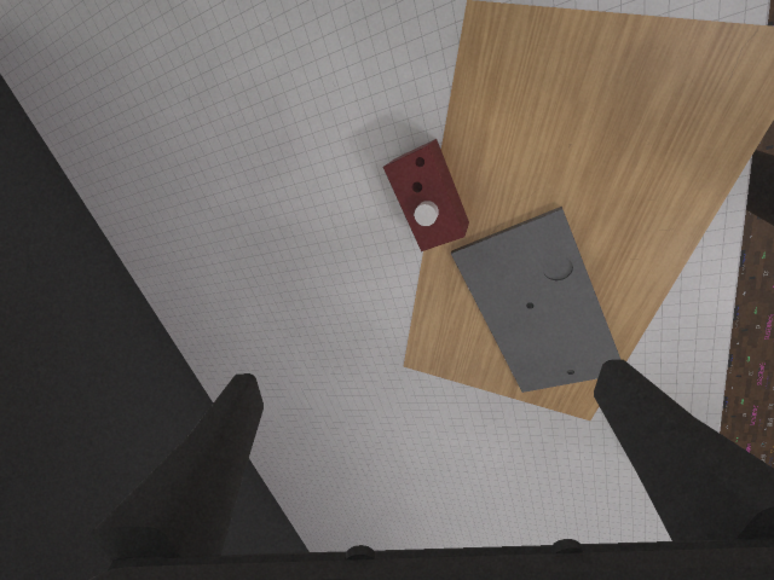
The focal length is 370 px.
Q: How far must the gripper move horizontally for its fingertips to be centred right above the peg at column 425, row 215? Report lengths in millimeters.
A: 51 millimeters
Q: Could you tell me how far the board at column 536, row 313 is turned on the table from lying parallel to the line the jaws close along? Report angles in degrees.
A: 62°
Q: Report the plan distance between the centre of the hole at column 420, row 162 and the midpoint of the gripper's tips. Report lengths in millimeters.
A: 58 millimeters
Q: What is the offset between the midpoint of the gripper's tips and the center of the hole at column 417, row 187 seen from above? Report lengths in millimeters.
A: 56 millimeters
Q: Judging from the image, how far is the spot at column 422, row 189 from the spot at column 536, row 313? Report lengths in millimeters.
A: 179 millimeters
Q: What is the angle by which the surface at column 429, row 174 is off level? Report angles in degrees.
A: 0°
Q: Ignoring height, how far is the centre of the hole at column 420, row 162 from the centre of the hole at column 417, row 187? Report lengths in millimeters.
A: 21 millimeters
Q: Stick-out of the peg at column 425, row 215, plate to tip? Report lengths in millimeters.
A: 11 millimeters
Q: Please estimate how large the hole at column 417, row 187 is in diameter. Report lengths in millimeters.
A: 9 millimeters
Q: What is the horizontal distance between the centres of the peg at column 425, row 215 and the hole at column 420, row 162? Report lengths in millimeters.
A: 43 millimeters
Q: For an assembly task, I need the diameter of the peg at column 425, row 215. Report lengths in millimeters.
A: 20 millimeters
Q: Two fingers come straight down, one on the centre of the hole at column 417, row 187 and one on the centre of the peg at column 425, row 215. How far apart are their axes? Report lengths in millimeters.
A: 24 millimeters
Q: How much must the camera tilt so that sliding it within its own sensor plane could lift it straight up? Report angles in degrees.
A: 56°
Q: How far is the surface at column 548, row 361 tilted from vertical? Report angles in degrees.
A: 90°
